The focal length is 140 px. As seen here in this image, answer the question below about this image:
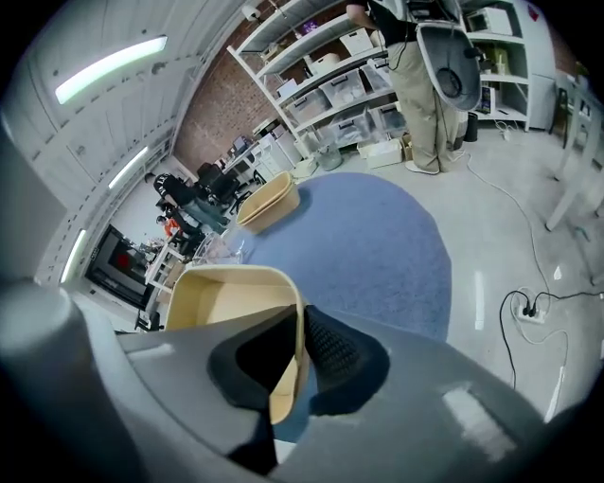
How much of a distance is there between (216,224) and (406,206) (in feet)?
9.799

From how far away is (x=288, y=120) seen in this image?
4.858 ft

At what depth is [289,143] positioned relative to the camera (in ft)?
6.738

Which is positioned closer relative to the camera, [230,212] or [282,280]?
[282,280]

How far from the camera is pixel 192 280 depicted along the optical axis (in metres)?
0.141

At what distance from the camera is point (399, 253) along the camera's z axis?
0.461 ft

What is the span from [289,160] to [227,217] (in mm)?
1846

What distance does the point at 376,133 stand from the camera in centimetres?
123.8

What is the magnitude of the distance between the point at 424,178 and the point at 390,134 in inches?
29.48

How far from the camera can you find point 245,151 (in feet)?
7.440

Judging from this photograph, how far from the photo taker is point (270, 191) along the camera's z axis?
38.3 centimetres

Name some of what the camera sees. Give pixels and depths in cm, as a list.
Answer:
- shallow yellow container (226,301): 14.4 cm
- round blue table (377,245): 16.1 cm

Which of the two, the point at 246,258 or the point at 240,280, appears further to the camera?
the point at 246,258

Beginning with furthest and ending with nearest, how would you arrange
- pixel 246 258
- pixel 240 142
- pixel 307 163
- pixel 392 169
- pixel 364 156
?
pixel 240 142
pixel 307 163
pixel 364 156
pixel 392 169
pixel 246 258

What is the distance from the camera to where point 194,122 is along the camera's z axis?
2.285 m

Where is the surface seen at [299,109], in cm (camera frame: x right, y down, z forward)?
(-2.8, -156.5, 132.1)

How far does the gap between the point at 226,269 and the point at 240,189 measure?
4.163 m

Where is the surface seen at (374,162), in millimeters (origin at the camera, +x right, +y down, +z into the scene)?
(706, -766, 1191)
